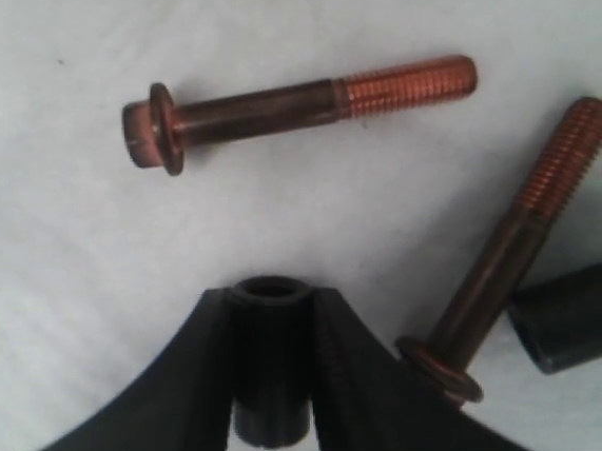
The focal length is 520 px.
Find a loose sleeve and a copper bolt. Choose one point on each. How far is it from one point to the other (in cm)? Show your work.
Loose sleeve: at (560, 320), depth ≈ 10.5 cm
Copper bolt: at (502, 269), depth ≈ 11.0 cm
Gap across the image ≈ 1.4 cm
Depth gap = 11.0 - 10.5 = 0.5 cm
Distance = √(gap across the image² + depth gap²) = √(1.4² + 0.5²) = 1.5 cm
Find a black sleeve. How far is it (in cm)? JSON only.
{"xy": [270, 381], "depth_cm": 10.5}
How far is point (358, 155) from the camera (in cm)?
11.9
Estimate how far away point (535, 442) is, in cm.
12.6
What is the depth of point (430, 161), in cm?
11.8
